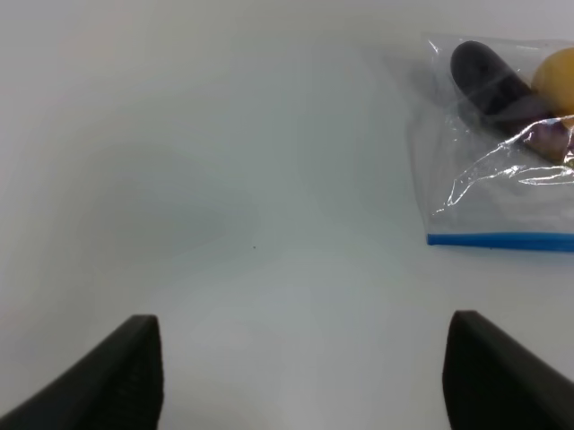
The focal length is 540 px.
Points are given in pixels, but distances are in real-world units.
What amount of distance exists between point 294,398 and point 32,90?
0.978ft

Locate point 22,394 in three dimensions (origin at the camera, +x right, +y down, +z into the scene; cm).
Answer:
(-12.8, 8.9, 26.8)

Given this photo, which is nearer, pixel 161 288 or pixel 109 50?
pixel 161 288

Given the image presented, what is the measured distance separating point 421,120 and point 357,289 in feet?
0.522

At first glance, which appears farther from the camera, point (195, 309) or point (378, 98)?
point (378, 98)

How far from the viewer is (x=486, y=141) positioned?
0.395 metres

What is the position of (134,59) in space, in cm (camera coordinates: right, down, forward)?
(-12.0, -12.2, 43.9)

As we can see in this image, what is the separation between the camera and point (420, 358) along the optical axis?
0.290 m

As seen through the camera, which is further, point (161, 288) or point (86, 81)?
point (86, 81)

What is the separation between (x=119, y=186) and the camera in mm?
354

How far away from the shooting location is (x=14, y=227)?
0.330 meters

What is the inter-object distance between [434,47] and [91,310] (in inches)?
13.23

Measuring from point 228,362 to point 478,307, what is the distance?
144 mm

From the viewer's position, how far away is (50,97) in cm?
40.4

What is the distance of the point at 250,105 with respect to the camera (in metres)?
0.411

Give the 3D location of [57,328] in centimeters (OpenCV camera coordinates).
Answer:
(-12.0, 6.1, 29.0)

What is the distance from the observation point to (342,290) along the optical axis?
31.3 cm

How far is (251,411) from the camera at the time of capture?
0.268m

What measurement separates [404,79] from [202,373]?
0.927ft

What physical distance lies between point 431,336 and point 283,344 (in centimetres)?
8.1

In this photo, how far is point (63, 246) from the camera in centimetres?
32.3
